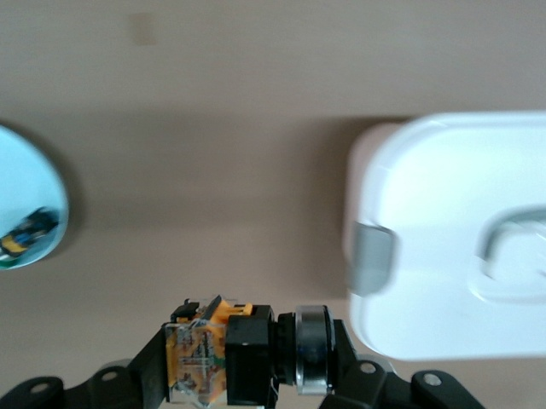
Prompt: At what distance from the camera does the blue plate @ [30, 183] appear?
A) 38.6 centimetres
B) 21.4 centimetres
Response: A) 38.6 centimetres

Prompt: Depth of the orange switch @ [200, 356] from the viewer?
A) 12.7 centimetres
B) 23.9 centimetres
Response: A) 12.7 centimetres

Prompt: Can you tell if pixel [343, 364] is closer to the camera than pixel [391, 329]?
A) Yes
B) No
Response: A) Yes

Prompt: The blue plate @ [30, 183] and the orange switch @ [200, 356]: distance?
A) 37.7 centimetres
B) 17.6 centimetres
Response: A) 37.7 centimetres

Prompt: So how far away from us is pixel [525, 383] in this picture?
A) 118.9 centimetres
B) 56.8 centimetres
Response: B) 56.8 centimetres

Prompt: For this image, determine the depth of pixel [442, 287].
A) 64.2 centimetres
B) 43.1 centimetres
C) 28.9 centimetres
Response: C) 28.9 centimetres

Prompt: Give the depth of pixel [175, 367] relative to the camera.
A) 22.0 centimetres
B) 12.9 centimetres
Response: B) 12.9 centimetres

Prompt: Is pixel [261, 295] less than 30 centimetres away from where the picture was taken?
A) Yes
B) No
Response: B) No

